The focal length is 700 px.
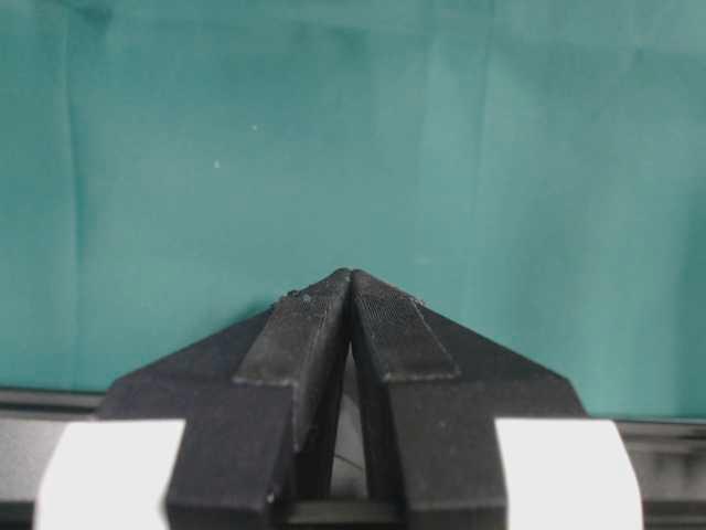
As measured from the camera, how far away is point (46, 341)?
452mm

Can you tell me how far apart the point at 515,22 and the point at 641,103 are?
0.308 ft

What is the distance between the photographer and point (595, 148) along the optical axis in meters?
0.438

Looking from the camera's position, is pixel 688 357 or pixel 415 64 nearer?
pixel 415 64

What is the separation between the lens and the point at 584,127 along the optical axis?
435 mm

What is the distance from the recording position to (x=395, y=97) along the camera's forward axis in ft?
1.400

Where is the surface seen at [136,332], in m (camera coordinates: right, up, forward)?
(-0.132, -0.047, 0.453)

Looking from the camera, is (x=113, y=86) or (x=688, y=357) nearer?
(x=113, y=86)

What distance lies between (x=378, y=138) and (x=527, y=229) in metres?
0.112

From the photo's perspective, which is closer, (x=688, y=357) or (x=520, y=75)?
(x=520, y=75)

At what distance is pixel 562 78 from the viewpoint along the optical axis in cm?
42.8

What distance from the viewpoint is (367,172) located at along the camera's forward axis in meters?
0.436

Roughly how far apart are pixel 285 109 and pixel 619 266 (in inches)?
9.32

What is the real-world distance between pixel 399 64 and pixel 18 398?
32.6cm

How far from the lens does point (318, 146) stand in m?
0.431

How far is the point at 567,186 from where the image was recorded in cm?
44.3

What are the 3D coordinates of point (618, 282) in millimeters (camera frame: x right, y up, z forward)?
(181, -14, 457)

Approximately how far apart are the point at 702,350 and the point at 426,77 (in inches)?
10.24

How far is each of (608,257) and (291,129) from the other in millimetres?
219

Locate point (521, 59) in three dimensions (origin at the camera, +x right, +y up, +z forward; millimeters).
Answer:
(110, 122, 425)

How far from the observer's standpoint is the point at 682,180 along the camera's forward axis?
444 mm
